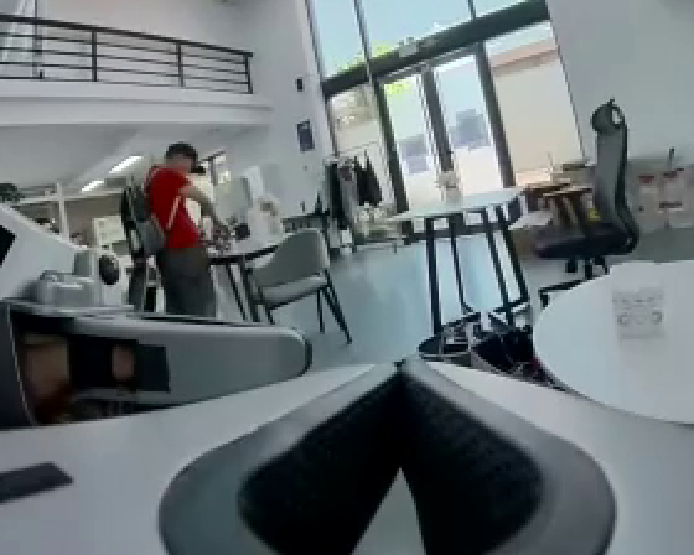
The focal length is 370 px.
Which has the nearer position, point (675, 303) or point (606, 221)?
point (675, 303)

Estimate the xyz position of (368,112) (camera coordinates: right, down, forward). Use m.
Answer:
(0.270, -2.370, 5.054)

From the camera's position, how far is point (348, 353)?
2357 mm

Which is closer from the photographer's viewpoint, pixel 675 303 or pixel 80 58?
pixel 675 303

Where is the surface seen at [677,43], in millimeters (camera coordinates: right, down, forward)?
(3365, -2199, 2395)

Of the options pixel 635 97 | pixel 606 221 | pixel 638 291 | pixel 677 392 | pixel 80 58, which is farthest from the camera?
pixel 80 58

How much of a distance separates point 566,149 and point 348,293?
3035 mm

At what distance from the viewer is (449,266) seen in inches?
140.23

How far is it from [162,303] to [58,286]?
8.185 ft

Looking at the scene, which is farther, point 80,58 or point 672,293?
point 80,58

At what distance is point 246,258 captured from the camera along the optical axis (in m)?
2.268

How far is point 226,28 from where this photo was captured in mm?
5253

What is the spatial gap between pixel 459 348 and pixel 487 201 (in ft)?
2.625

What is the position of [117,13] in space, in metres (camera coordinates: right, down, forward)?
(-3.281, -3.313, 3.922)

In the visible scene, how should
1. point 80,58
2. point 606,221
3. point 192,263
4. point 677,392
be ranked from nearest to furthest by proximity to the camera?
point 677,392
point 606,221
point 192,263
point 80,58

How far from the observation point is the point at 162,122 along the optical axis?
4.600 metres

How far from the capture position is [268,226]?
2.582m

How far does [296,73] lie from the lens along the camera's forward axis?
5.235 m

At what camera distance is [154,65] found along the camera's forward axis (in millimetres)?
4472

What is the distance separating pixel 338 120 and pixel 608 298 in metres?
5.390

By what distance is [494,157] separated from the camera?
428.4 centimetres

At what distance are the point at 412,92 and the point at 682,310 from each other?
4.900 m

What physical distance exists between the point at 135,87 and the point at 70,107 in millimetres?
879
